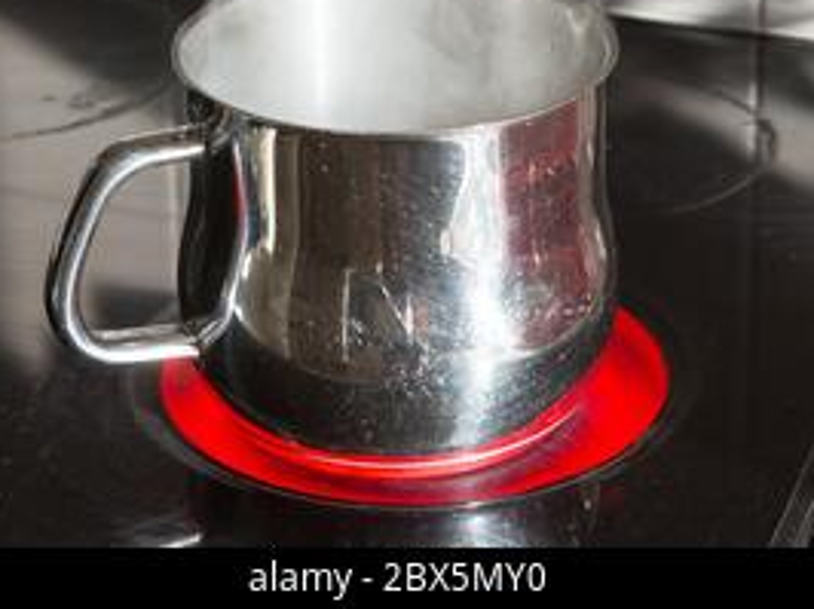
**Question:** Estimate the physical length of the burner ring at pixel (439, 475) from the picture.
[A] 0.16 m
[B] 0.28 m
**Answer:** [A]

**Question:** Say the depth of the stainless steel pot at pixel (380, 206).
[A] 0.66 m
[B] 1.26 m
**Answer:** [B]

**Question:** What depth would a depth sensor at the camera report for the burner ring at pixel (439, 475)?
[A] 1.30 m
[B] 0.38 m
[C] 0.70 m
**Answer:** [A]

